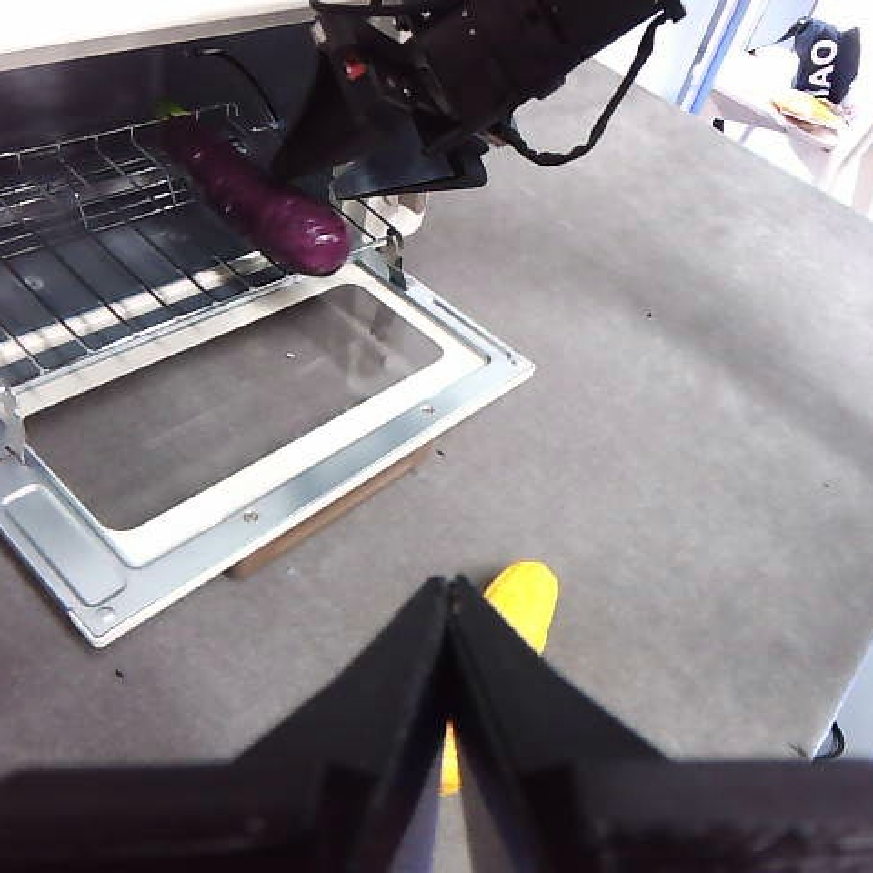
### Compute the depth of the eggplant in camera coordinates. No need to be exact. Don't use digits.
forty-three centimetres

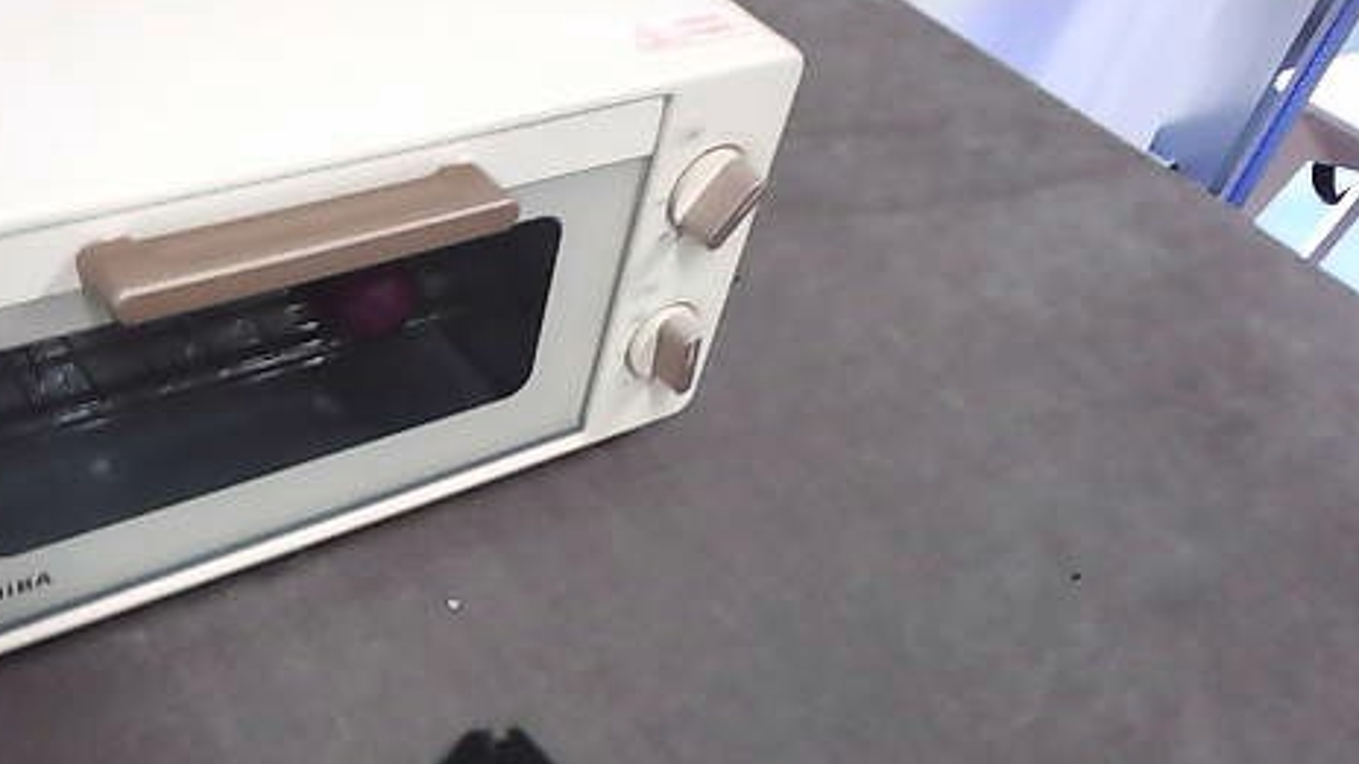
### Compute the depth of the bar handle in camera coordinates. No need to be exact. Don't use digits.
thirty-eight centimetres

